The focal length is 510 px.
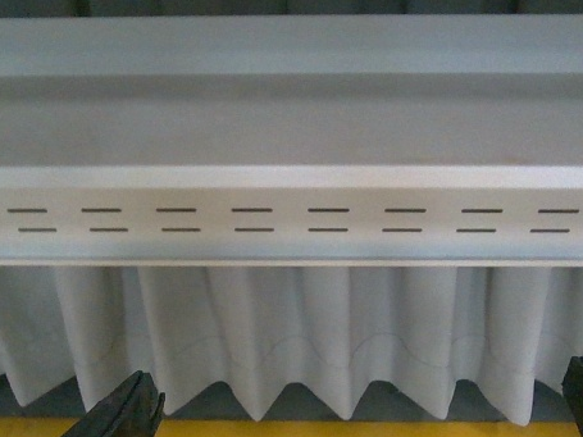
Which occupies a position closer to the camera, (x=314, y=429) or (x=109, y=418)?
(x=109, y=418)

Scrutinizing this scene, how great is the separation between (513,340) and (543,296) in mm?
88

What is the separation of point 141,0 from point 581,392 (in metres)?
0.620

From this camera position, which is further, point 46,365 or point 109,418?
point 46,365

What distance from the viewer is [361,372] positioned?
710mm

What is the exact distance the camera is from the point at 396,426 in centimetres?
77.3

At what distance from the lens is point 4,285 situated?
2.621ft

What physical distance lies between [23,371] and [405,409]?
56.5 centimetres

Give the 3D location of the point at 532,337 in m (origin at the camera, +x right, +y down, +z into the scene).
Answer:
(0.335, 0.166, 0.692)

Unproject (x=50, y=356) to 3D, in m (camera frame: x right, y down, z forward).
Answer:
(-0.350, 0.201, 0.727)

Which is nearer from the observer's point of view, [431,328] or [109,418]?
[109,418]

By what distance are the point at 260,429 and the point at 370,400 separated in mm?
178

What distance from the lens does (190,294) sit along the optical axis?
757mm

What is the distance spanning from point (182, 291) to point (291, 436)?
27.9 cm

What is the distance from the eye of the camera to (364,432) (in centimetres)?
76.6

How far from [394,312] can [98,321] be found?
45.3 cm

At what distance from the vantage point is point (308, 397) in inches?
31.16

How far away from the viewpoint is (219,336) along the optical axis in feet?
2.527

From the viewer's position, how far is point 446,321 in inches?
28.52

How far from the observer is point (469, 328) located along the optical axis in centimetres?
77.8

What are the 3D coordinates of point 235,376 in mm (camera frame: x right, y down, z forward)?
(-79, 222, 704)
